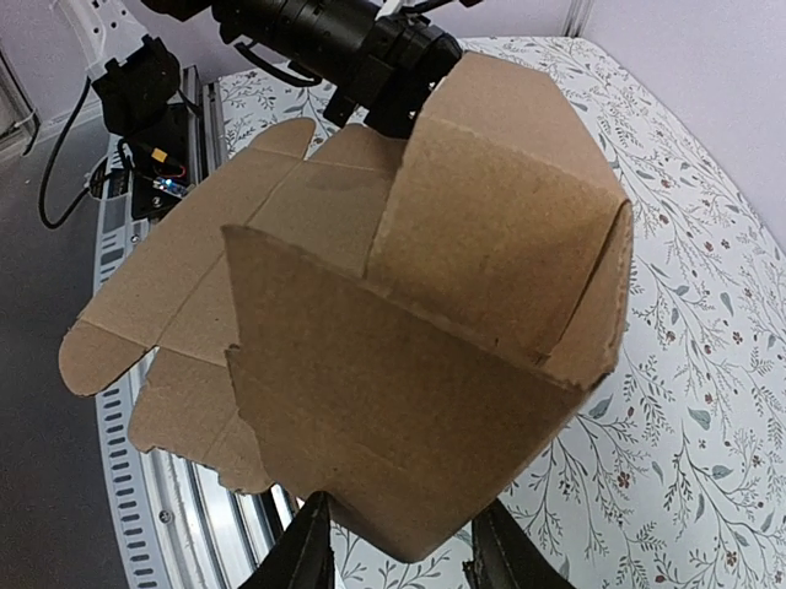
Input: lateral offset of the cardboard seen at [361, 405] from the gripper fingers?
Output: 0.007 m to the left
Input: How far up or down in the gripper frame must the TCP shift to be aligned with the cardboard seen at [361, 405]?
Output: 0.040 m up
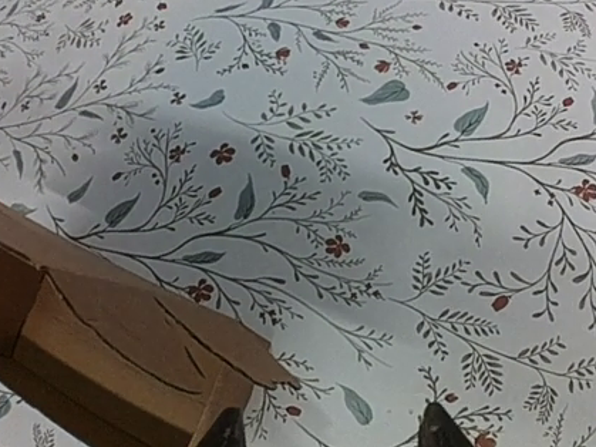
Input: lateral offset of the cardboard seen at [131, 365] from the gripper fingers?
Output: 0.121 m to the left
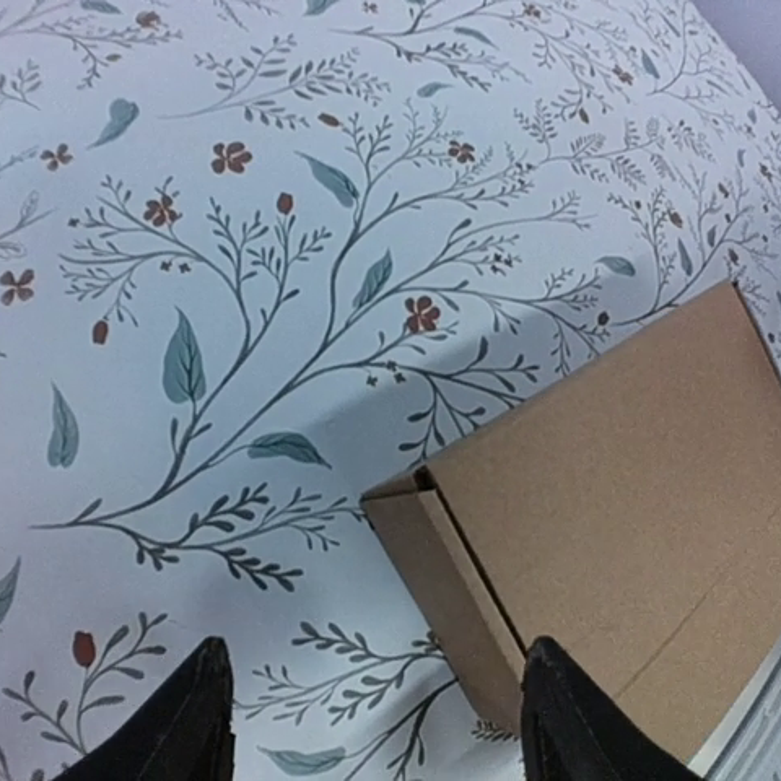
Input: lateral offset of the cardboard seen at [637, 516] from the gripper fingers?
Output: 0.078 m to the right
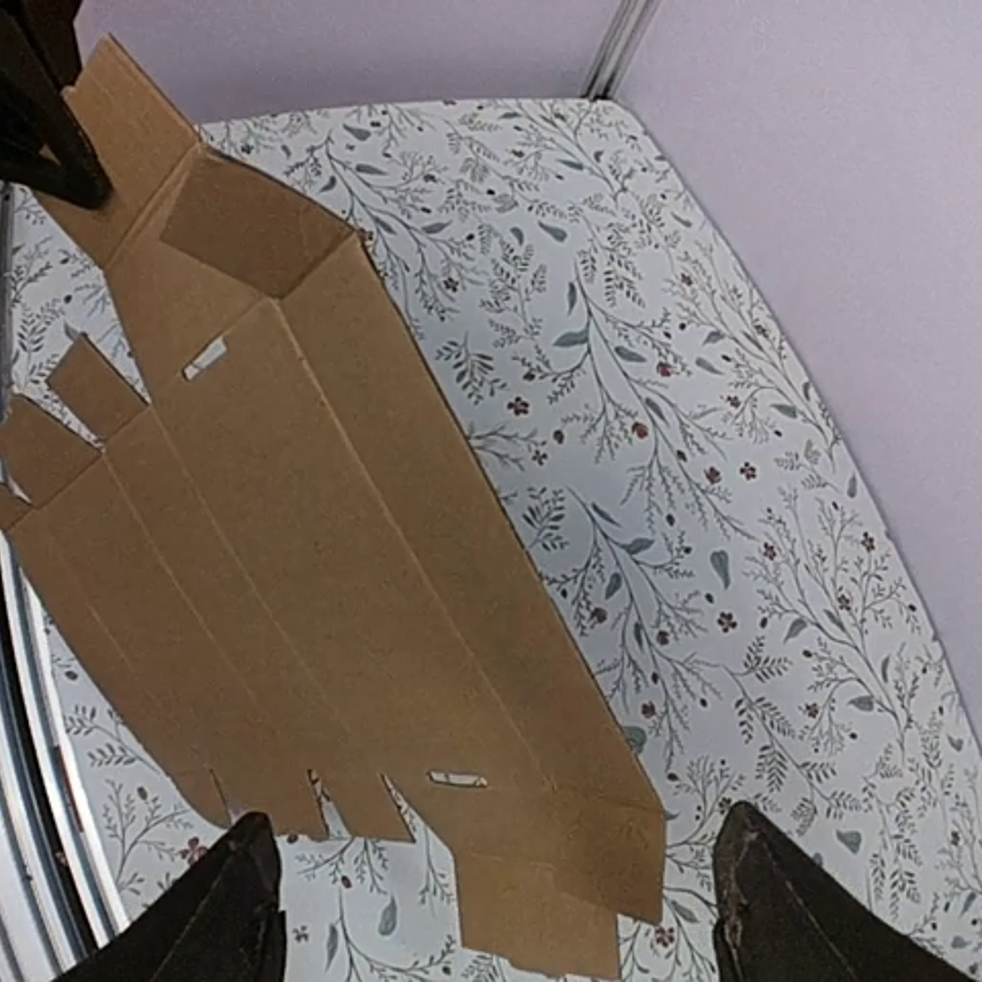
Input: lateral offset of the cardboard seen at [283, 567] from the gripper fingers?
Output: 0.071 m to the left
